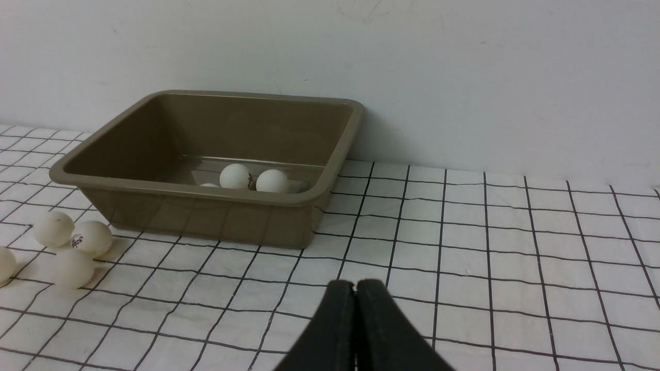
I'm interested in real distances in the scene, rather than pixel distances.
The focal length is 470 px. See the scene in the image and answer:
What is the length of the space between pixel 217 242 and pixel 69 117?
41.1 cm

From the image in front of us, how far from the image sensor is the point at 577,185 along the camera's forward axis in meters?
0.576

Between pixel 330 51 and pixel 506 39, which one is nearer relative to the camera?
pixel 506 39

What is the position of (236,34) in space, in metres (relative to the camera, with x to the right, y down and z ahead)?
(-0.130, -0.200, 0.589)

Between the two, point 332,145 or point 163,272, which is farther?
point 332,145

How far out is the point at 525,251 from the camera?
19.06 inches

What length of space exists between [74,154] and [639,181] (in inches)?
25.59

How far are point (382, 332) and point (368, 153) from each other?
1.840 feet

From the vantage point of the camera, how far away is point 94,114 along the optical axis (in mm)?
730

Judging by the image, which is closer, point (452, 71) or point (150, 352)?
point (150, 352)

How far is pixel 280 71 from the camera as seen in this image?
60.4cm

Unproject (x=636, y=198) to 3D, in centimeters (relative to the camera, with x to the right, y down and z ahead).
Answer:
(34.6, 0.5, 54.9)

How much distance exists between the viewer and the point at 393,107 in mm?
592

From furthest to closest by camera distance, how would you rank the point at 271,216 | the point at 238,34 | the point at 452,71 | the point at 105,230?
1. the point at 238,34
2. the point at 452,71
3. the point at 105,230
4. the point at 271,216

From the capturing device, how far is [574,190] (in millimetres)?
568

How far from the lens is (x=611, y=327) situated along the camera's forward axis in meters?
0.402

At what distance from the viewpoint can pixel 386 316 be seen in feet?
0.308

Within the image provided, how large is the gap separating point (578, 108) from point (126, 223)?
0.529 metres

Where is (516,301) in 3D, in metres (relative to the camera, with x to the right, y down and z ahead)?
(0.161, 0.099, 0.430)

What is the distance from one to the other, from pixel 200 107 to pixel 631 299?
539mm

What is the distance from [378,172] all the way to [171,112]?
0.964 feet

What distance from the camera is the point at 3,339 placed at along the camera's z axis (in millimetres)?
423

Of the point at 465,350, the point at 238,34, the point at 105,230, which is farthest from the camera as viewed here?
the point at 238,34
